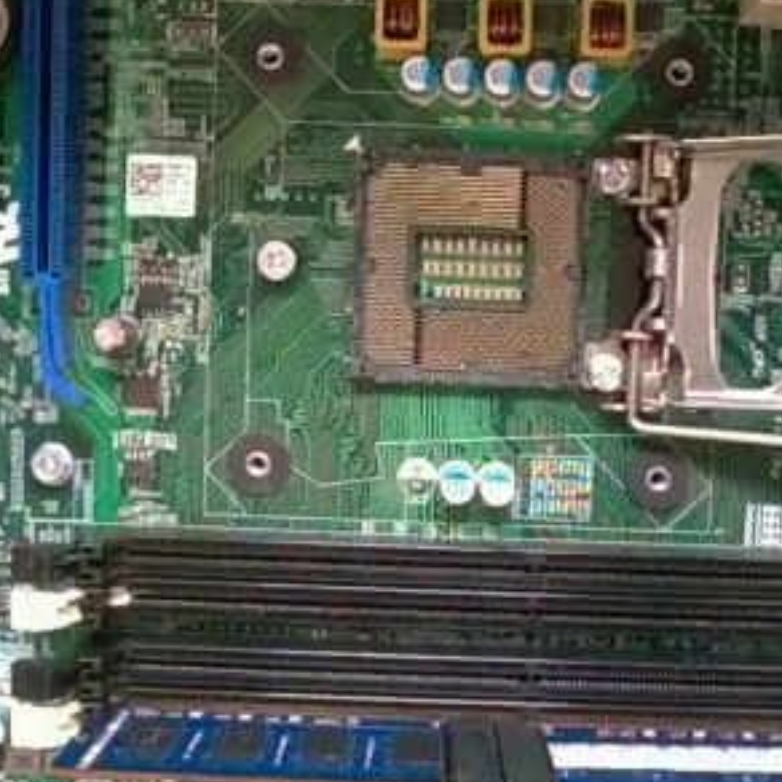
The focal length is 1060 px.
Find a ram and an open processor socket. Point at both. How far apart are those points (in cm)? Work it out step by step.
Ram: pixel (282, 751), depth ≈ 18.3 cm
Open processor socket: pixel (472, 269), depth ≈ 19.4 cm
Offset across the image ≈ 9.1 cm
Depth offset = 19.4 − 18.3 = 1.1 cm
Straight-line distance = √(offset across the image² + depth offset²) = √(9.1² + 1.1²) = 9.2 cm
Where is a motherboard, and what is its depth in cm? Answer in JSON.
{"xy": [231, 309], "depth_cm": 19.7}
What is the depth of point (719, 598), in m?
0.195
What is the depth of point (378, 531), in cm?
19.9
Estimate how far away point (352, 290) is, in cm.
19.6
